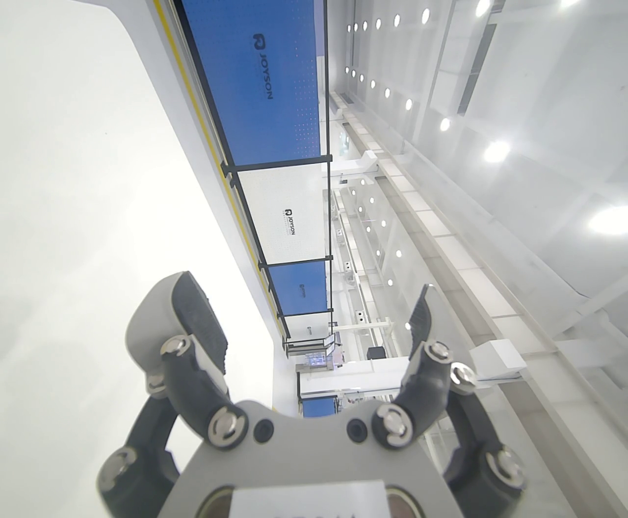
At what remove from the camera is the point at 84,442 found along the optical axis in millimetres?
192

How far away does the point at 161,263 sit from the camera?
331 millimetres

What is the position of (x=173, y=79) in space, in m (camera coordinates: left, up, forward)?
(0.916, 1.318, 1.462)

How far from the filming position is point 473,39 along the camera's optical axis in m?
3.185

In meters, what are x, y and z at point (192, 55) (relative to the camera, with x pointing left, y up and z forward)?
(0.907, 1.700, 1.671)

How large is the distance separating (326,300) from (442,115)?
4.076 m

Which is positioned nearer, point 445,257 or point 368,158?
point 445,257

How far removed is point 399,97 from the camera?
5169 mm

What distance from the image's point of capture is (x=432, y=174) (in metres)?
4.340

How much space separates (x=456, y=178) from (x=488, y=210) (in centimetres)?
92.4

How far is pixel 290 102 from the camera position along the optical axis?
6.191 feet

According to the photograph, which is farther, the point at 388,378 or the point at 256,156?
the point at 388,378

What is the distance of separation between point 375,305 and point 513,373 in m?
3.167

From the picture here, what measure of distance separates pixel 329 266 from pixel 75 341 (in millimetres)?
2748

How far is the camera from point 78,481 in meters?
0.179

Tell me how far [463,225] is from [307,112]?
325.9cm

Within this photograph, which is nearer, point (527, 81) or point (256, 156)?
point (256, 156)

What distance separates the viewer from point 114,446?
0.224 meters

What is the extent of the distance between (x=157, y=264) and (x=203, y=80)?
7.362ft

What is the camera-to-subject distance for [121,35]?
0.915 ft

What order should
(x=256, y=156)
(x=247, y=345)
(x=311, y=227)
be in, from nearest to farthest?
(x=247, y=345)
(x=256, y=156)
(x=311, y=227)

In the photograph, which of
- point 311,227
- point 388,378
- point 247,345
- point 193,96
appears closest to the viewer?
point 247,345

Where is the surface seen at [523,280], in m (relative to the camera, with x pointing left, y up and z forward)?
(-2.823, -0.066, 2.876)
